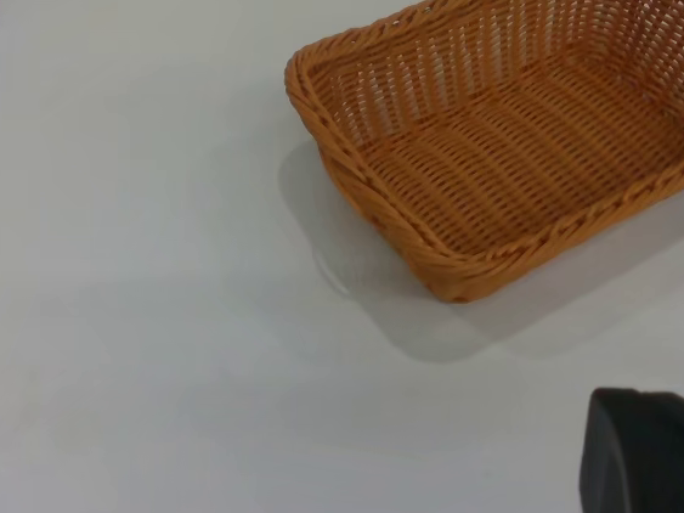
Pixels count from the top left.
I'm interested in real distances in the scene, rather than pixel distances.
The vector from the spot at pixel <408, 58> to the spot at pixel <676, 328> has a length of 24.3 cm.
The vector from the spot at pixel <168, 237> to the brown basket seen at <509, 134> has a length of 24.5 cm.
The vector from the spot at pixel <362, 432> to the spot at pixel <307, 299> has a length of 9.1 cm.
The vector from the spot at pixel <282, 90> to the spot at pixel <515, 359> has a length of 25.7 cm.
The offset in depth of the spot at pixel <282, 90> relative to the spot at pixel <307, 299> is 8.4 cm.
